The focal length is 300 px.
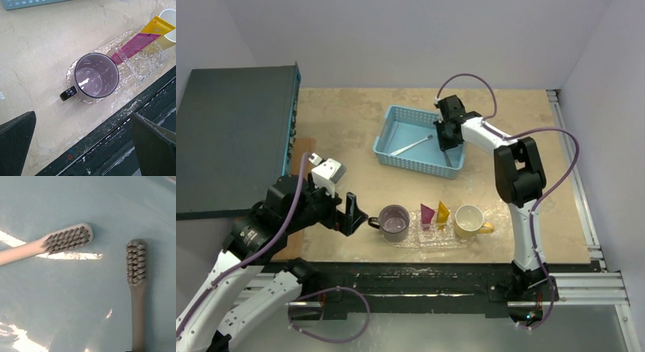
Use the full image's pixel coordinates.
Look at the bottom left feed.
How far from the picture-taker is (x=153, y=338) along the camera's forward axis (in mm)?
146

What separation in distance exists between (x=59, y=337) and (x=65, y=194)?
7.2cm

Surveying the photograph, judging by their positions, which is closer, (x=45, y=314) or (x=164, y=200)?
(x=164, y=200)

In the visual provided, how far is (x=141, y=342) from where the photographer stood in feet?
0.46

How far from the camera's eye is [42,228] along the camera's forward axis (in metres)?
0.15

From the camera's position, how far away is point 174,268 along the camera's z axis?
0.14 metres

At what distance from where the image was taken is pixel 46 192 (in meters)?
0.15

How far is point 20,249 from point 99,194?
0.05 metres

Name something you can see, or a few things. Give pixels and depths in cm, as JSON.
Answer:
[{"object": "thin grey toothbrush", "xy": [137, 292], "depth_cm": 13.9}]

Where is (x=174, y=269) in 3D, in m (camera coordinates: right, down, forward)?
(0.042, 0.002, 0.139)

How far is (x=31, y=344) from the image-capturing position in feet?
0.53

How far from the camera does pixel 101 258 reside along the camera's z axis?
146mm

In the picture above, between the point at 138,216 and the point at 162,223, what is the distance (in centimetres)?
1.1

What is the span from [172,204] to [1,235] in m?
0.08

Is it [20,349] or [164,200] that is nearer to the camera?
[164,200]

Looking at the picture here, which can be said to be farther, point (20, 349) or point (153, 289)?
point (20, 349)

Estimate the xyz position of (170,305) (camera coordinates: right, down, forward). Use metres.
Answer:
(0.041, 0.020, 0.142)

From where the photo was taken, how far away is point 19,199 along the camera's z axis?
0.495 ft
